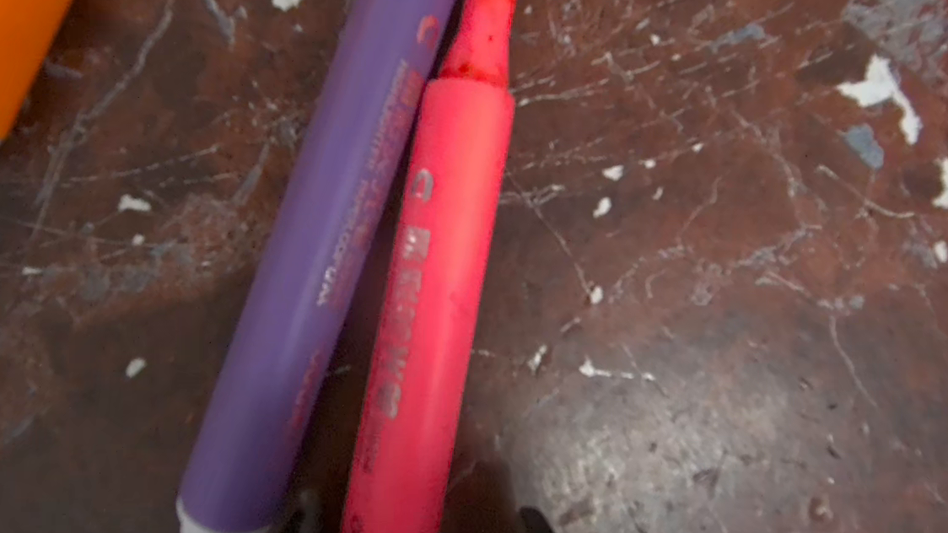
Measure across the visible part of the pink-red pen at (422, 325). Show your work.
True size ≈ 1.4 cm
Endpoints: (380, 318), (474, 335)
Size in the image = √((474 - 380)² + (335 - 318)²) = 96 px
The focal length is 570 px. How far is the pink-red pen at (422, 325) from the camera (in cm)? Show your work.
Depth = focal length · true size / size in the image = 570 · 1.4 / 96 = 8.3 cm
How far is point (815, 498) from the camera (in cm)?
10.3
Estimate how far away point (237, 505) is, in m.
0.085
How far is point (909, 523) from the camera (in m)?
0.104
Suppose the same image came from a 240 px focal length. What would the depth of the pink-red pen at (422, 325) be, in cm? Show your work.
Depth = focal length · true size / size in the image = 240 · 1.4 / 96 = 3.5 cm
